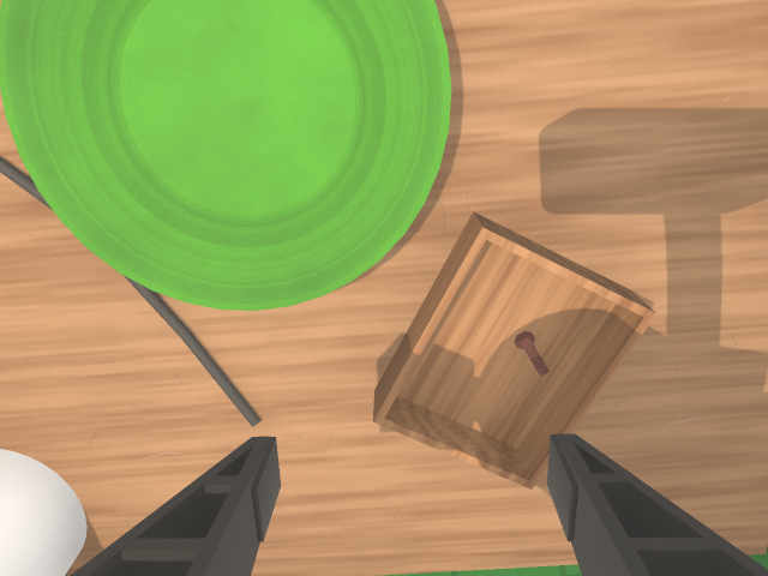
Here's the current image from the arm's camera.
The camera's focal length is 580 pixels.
- gripper cam: up or down to line up with the plate at (229, 136)?
- Up
- What's the spacing between the jaw tips and the bolt at (531, 351), in m?
- 0.136 meters
- Across and up/down, how far is the spot at (628, 52) from where the TCP is pointing, in m?
- 0.084 meters right; 0.097 meters up
- What lateral offset do the fingertips have to make up to be aligned with the spot at (666, 364), in m?
- 0.121 meters right
- lateral delta fingertips to the tray at (483, 364)
Report lengths in m.
- 0.035 meters right
- How far is the tray at (483, 364) in front of your fingers, counting only the gripper's forward direction, in m?
- 0.128 meters
